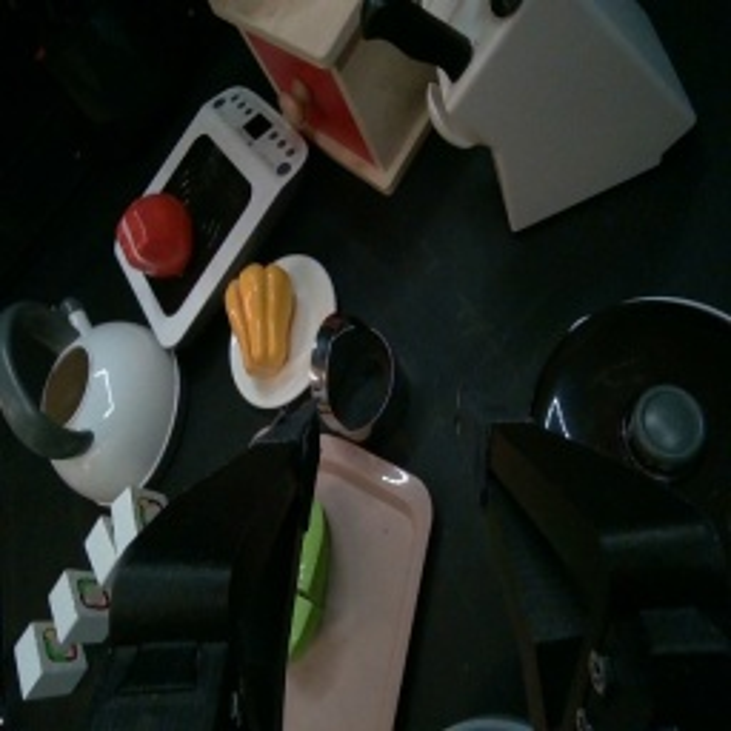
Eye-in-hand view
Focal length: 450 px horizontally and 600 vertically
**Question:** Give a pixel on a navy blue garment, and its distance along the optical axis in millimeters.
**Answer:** This photo doesn't show any navy blue garment.

